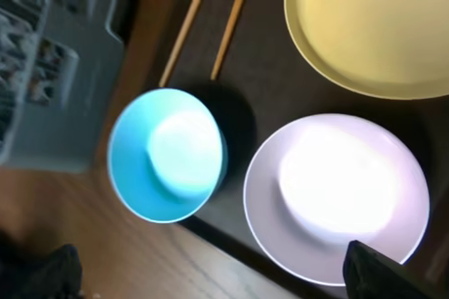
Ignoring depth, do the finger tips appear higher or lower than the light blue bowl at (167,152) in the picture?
lower
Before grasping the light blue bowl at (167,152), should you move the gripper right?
no
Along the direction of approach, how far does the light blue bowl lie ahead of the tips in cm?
21.2
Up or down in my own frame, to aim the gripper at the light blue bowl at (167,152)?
down
